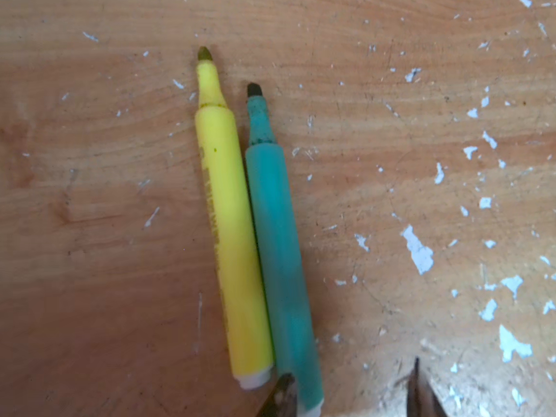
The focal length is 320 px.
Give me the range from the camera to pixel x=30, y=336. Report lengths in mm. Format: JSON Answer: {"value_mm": 144}
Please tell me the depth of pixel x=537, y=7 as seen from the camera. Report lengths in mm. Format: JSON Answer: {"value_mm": 135}
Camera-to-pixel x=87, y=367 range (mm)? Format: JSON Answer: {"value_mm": 140}
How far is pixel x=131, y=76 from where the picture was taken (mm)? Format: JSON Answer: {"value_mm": 150}
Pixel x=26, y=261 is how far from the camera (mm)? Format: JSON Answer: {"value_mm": 146}
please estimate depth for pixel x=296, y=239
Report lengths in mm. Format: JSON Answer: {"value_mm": 131}
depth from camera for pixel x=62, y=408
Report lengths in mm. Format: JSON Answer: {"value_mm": 140}
